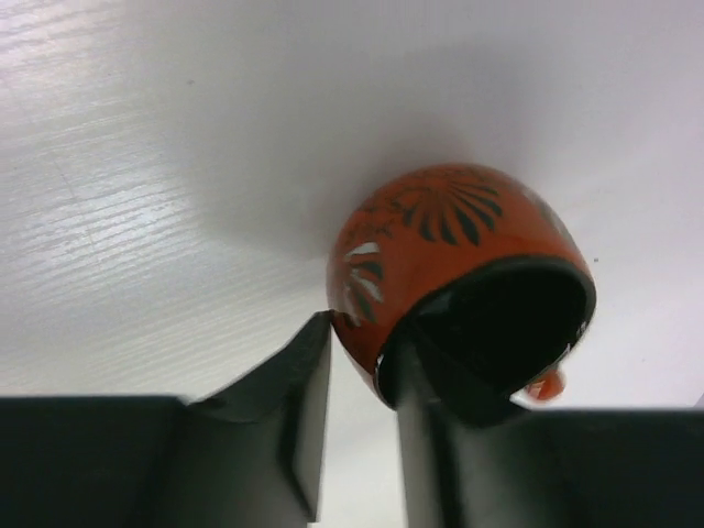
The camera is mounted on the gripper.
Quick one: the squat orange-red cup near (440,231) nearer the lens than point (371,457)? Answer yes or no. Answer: Yes.
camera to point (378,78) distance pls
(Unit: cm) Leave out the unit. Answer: 12.8
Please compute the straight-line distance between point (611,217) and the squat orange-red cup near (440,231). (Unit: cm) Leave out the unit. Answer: 13.7
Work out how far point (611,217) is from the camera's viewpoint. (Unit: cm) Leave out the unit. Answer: 20.5
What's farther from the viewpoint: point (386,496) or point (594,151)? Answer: point (386,496)
